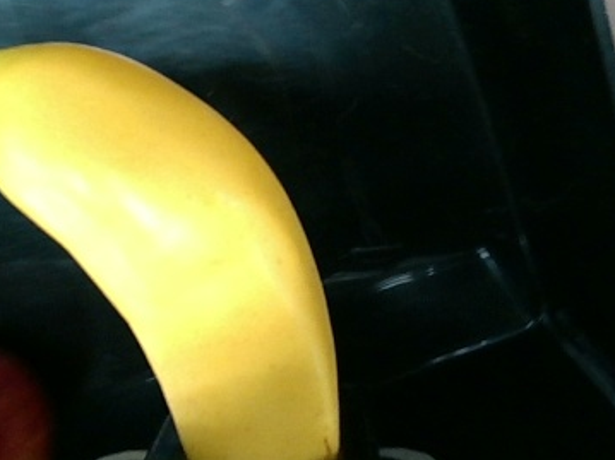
> how far away is the banana at (173, 252) from the camera in this shot
Measure in millimeters.
I'd say 118 mm.
> how far away is the point at (336, 334) from the camera in this shot
Measure in millimeters.
I'd say 282 mm.
> how far away is the point at (538, 122) from the camera in this shot
Measure in millimeters.
I'd say 215 mm.
